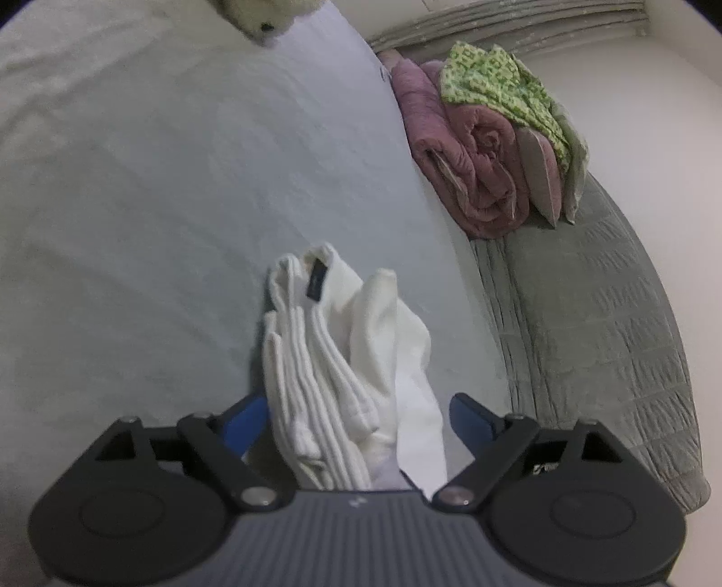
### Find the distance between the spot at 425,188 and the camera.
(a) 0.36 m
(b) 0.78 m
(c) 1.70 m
(b)

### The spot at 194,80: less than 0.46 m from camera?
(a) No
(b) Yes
(b)

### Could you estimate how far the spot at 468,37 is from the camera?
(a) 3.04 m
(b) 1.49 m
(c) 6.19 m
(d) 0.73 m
(b)

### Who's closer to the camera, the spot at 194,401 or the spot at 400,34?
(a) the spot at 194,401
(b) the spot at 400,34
(a)

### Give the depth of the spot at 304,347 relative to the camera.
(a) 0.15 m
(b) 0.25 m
(a)

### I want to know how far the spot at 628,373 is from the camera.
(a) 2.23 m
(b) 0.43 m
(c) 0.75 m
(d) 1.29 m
(c)

